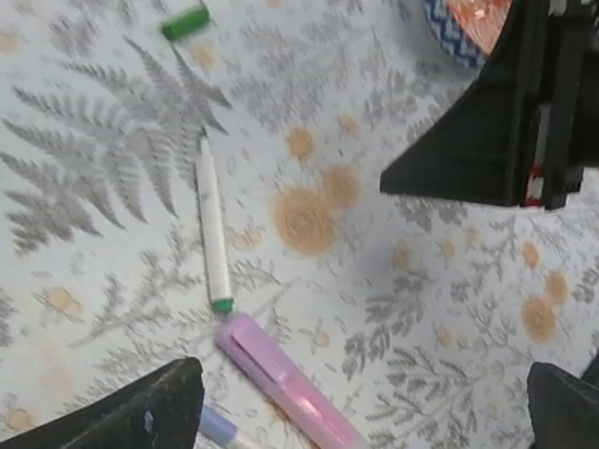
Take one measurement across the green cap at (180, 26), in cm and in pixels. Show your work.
Real size ≈ 3.2 cm
Endpoints: (163, 35), (209, 12)
Size in the image = √((209 - 163)² + (35 - 12)²) = 51 px
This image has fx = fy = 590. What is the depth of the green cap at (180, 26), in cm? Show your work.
Depth = focal length × real size / size in the image = 590 × 3.2 / 51 = 37.0 cm
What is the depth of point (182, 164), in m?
0.345
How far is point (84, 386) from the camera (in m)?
0.291
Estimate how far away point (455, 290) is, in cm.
44.4
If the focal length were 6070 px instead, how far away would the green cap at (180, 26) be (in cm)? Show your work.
Depth = focal length × real size / size in the image = 6070 × 3.2 / 51 = 380.9 cm
